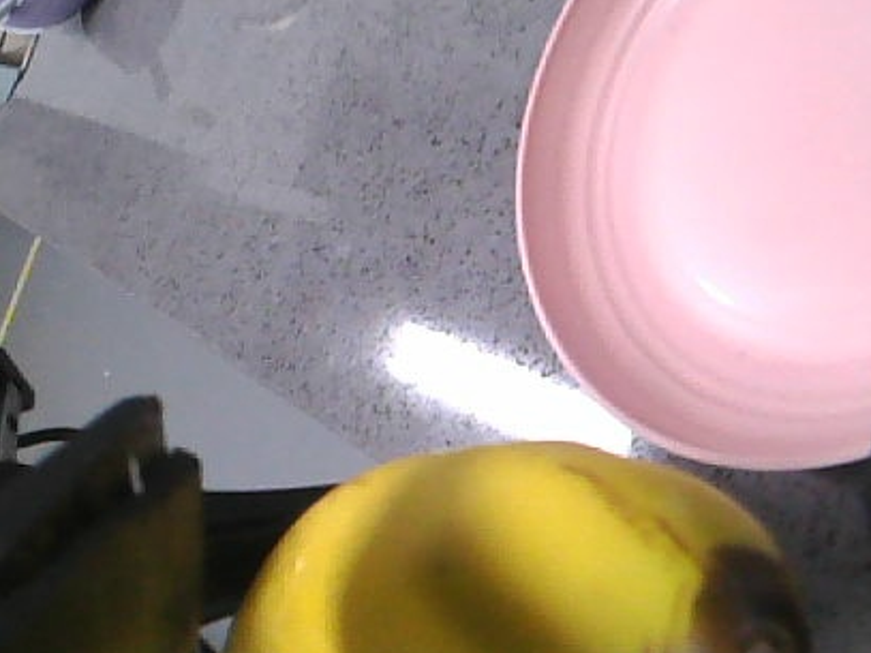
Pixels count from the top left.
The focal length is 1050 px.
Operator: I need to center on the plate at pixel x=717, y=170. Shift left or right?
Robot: Looks like right.
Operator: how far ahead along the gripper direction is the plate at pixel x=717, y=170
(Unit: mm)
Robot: About 197 millimeters, forward only.
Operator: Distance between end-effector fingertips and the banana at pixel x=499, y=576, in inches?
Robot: Close to 0.6 inches.
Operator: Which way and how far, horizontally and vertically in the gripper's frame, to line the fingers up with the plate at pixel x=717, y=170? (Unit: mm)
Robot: Go 59 millimeters right and 38 millimeters down.
